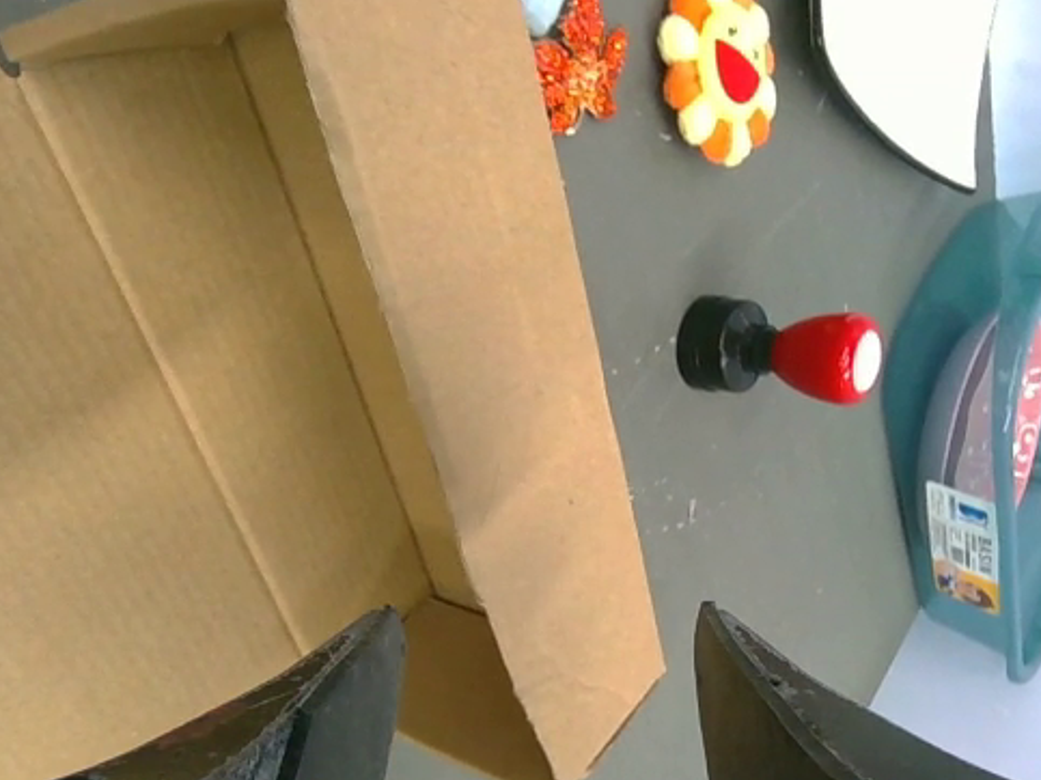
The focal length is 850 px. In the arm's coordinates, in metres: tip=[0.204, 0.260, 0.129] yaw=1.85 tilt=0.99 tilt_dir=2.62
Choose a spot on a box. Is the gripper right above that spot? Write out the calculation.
Box: at (246, 378)
Where the gripper would land: (226, 508)
Error right in the picture ~ 0.009 m
Error up in the picture ~ 0.034 m
Picture right, in the arm's axes = (cos(yaw), sin(yaw)) = (cos(1.85), sin(1.85)) = (-0.276, 0.961)
Picture up, in the arm's axes = (-sin(yaw), cos(yaw)) = (-0.961, -0.276)
Move = error right * picture right + error up * picture up = 0.009 * (-0.276, 0.961) + 0.034 * (-0.961, -0.276) = (-0.035, -0.001) m
New position = tip + move = (0.204, 0.260) + (-0.035, -0.001) = (0.169, 0.259) m
Distance to move = sqrt((-0.035)**2 + (-0.001)**2) = 0.035 m
Lined up (within 0.02 m)? 0.035 >= 0.02, so no
